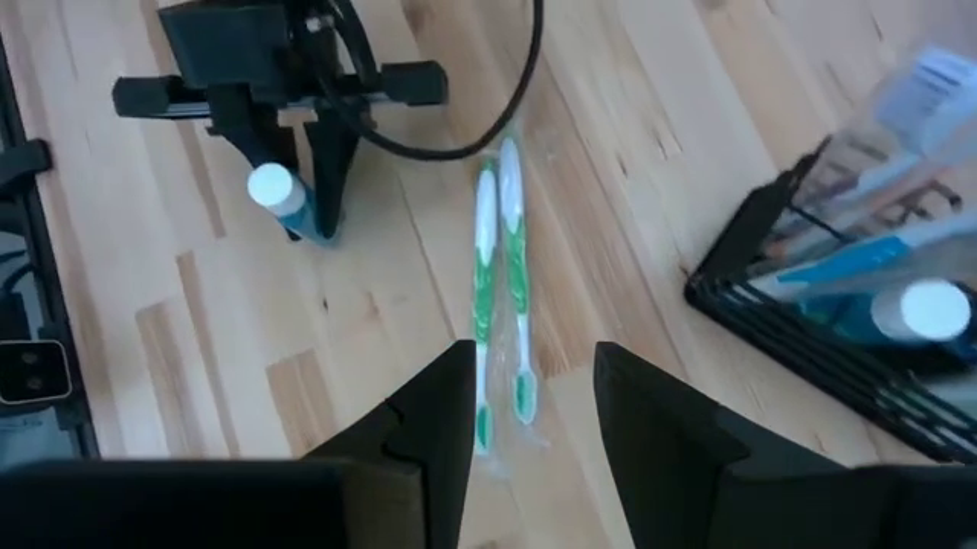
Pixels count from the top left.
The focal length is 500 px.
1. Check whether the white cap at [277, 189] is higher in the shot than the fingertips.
yes
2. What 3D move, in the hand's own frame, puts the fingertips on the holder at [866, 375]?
16.1 cm to the right, 6.6 cm down, 9.9 cm forward
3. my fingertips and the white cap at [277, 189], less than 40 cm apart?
yes
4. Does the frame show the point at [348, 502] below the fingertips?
yes
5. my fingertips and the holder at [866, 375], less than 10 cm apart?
no
